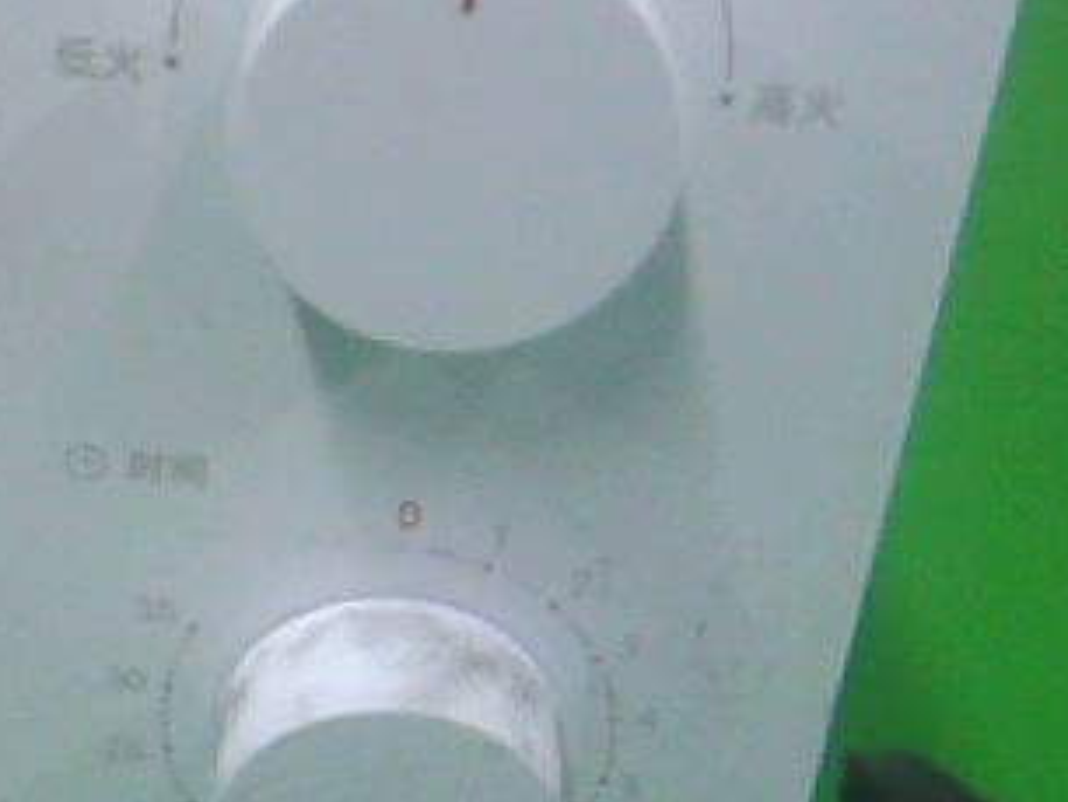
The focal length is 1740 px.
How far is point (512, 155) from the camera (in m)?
0.137
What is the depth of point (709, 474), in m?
0.170
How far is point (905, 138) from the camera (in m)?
0.154
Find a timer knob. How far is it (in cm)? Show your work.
Position in the image: (390, 786)
Opposite edges: (215, 786), (562, 786)
Span in pixels = 562 − 215 = 347 px
True span ≈ 3.4 cm
Distance from the camera = focal length × true span / span in pixels = 1740 × 3.4 / 347 = 17.0 cm
